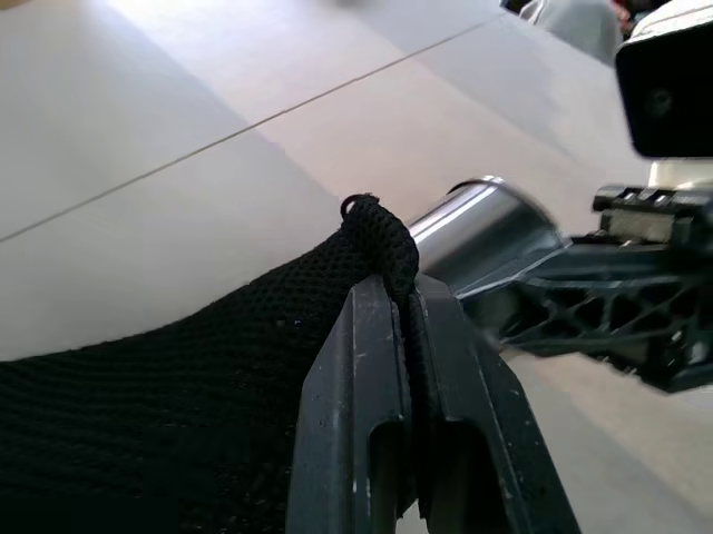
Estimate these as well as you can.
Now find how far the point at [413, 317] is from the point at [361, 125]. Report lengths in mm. 254
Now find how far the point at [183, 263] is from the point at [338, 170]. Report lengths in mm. 114
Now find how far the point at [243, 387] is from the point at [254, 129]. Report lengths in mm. 197
